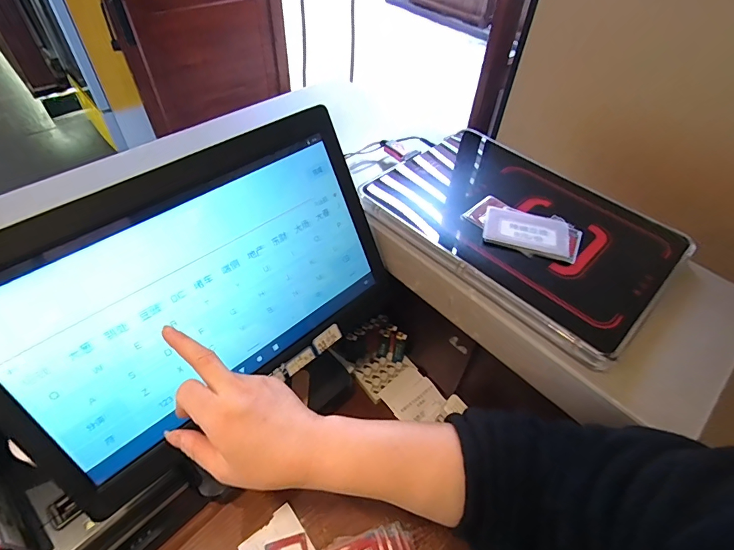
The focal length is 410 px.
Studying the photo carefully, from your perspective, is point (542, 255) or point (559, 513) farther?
point (542, 255)

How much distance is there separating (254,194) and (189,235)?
2.93 inches

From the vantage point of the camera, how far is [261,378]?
1.122 ft

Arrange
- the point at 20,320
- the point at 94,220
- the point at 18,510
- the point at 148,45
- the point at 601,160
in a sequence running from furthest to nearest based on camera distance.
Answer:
the point at 148,45
the point at 601,160
the point at 18,510
the point at 94,220
the point at 20,320

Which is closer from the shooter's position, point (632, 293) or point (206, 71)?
point (632, 293)

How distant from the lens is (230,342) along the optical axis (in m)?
0.411

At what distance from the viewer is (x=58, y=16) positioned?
78.21 inches

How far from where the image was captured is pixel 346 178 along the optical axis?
1.555ft

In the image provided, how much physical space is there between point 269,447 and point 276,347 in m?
0.152

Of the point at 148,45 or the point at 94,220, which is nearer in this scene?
the point at 94,220

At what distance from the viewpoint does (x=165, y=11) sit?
2.092 meters

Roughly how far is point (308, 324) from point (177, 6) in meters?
2.403

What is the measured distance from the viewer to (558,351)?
391 mm

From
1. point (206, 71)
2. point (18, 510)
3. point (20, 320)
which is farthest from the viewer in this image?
point (206, 71)

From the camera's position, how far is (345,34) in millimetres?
2528

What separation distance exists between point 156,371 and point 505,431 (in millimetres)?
309

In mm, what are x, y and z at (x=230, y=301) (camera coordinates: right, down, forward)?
(-137, 27, 408)

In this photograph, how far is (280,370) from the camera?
0.449 m

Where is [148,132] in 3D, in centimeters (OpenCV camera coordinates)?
(-131.8, -85.6, 244.6)

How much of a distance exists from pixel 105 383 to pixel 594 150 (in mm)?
965

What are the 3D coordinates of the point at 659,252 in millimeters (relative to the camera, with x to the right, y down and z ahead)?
(331, -25, 459)

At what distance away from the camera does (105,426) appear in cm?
35.4

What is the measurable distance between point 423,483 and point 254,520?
0.353 meters
